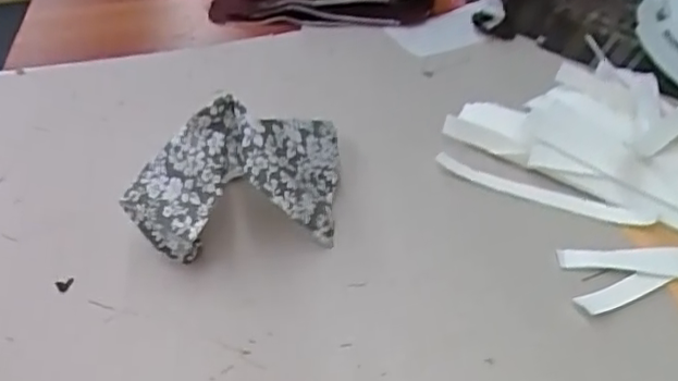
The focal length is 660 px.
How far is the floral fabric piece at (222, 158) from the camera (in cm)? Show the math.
Endpoints: (122, 196), (335, 194)
Real span ≈ 13.6 cm
Span in pixels = √((335 - 122)² + (196 - 194)²) = 213 px
Distance from the camera = focal length × real span / span in pixels = 660 × 13.6 / 213 = 42.1 cm
